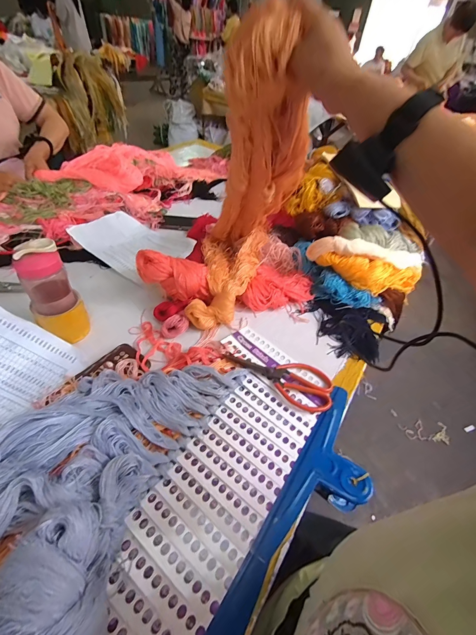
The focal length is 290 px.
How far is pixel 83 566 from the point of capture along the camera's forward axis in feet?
0.948

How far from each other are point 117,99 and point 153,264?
6.793 feet

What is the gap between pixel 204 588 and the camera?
0.335 meters

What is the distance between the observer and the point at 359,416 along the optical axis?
1.247 meters

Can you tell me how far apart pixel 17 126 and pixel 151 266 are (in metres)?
0.909

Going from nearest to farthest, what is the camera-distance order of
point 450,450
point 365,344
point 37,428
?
point 37,428 < point 365,344 < point 450,450

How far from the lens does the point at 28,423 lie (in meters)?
0.388

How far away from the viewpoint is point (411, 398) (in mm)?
1312

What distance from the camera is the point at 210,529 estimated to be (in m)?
0.372

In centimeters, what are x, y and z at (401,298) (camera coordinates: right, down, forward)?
(40.6, -4.8, 72.4)

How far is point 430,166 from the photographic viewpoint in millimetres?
292

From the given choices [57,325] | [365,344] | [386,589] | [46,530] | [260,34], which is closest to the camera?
[386,589]

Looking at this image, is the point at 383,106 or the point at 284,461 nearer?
the point at 383,106

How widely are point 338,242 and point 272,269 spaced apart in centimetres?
16.8

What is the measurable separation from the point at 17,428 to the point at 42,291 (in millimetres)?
218

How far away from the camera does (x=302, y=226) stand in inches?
29.78

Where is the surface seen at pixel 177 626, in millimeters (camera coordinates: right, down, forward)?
(-65, 329, 311)

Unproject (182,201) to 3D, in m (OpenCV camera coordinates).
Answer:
(-0.193, -0.404, 1.017)

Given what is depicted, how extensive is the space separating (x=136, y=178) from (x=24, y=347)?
0.689 m

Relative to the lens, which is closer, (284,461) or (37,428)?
(37,428)

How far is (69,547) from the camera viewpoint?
0.941 ft

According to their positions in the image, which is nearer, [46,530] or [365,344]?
[46,530]

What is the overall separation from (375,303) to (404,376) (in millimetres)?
849
